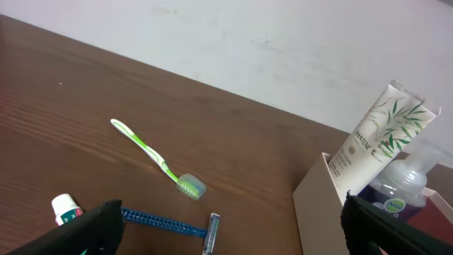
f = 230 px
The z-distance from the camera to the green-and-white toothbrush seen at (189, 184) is 29.7 centimetres.
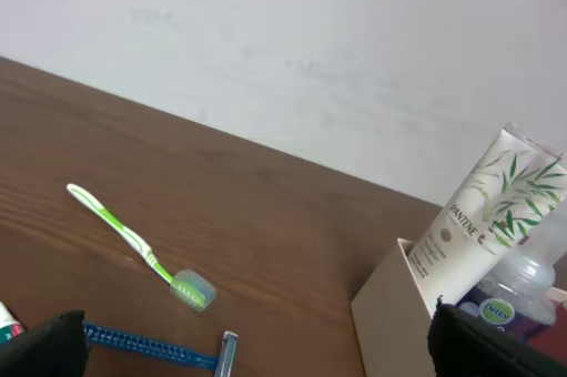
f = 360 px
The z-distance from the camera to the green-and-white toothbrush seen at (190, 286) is 29.6 centimetres.
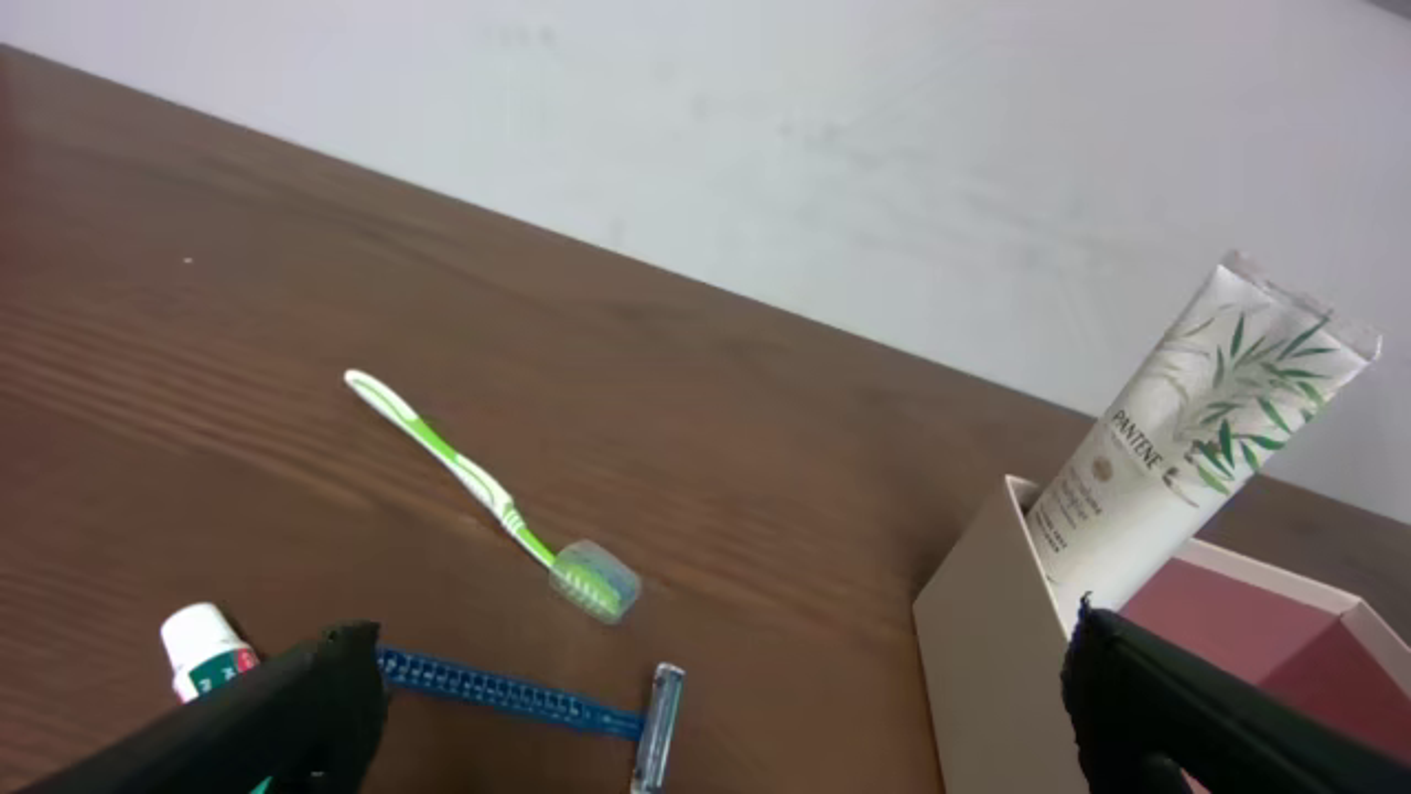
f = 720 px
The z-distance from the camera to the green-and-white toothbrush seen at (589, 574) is 29.6 centimetres.
